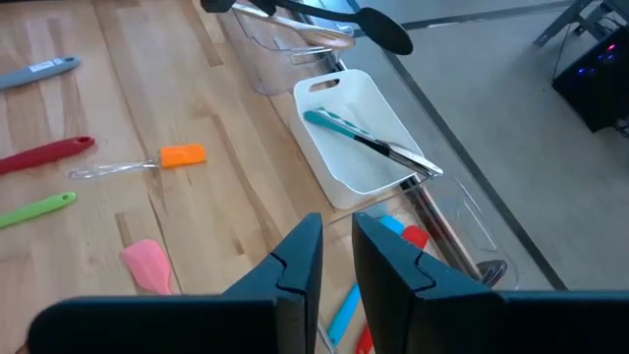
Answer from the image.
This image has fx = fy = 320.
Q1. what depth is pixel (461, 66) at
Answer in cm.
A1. I'd estimate 217.0 centimetres.

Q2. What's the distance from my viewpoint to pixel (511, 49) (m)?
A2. About 2.409 metres.

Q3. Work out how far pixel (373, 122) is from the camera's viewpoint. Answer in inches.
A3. Somewhere near 20.6 inches.

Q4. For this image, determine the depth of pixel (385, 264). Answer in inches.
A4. I'd say 3.0 inches.

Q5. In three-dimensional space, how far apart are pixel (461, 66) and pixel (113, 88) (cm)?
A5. roughly 222.3 centimetres

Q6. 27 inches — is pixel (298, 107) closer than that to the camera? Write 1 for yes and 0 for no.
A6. 1

